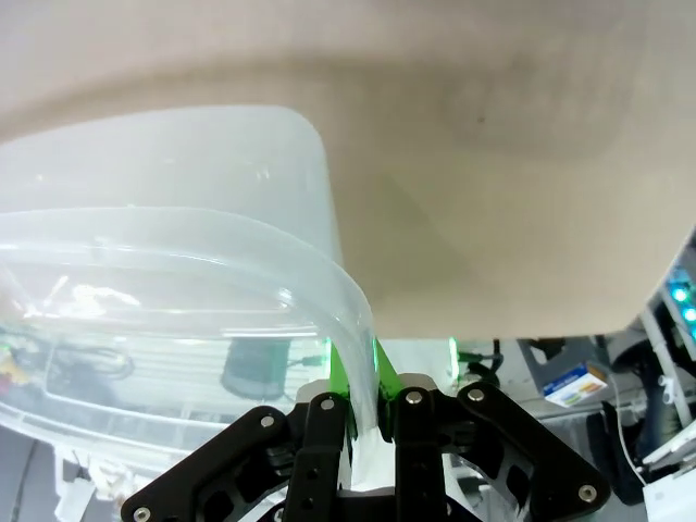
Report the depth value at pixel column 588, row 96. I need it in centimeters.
15.2 cm.

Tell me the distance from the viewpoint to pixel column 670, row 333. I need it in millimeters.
1244 mm.

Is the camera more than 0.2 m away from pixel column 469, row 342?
Yes.

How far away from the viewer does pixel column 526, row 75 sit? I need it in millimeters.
149 mm.

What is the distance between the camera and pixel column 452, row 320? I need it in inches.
10.8 in.

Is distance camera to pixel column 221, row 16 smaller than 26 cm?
Yes.

